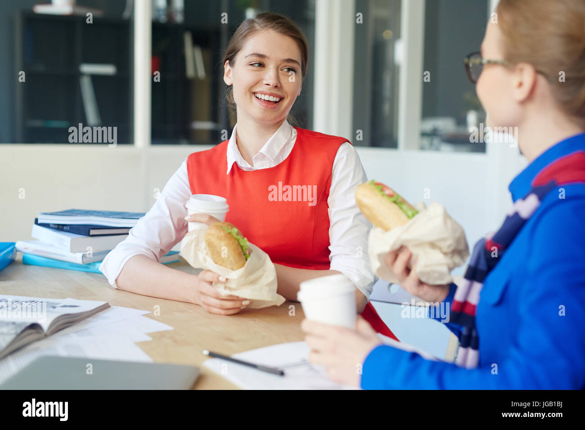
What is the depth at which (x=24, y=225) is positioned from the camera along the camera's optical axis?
9.98 feet

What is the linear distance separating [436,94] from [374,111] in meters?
0.63

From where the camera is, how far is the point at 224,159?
5.68 ft

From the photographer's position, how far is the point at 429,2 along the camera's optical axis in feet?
10.4

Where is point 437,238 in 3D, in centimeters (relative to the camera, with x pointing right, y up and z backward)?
(25, -4, -93)

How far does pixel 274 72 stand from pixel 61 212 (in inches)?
33.0

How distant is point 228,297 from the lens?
124 cm

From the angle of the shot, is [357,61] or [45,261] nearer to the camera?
[45,261]

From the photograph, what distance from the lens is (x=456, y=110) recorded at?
2988 mm

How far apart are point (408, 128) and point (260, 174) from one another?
1.88 m

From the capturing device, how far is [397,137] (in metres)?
3.44

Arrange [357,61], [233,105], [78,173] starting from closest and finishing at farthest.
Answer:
[233,105] → [78,173] → [357,61]

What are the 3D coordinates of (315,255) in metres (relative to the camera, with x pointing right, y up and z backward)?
(0.07, -0.13, -1.70)

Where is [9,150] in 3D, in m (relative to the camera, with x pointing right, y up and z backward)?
(-1.53, 0.35, -2.96)

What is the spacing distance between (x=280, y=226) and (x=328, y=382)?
80cm

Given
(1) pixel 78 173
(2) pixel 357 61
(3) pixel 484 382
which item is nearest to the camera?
(3) pixel 484 382

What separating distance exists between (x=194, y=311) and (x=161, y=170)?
7.19 ft

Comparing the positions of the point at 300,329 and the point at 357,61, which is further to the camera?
the point at 357,61

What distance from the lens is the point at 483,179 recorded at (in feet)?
8.56

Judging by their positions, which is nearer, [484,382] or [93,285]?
[484,382]

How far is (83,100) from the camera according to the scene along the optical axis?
5.18m

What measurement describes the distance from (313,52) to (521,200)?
4.15 meters

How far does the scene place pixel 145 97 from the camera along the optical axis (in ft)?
10.7
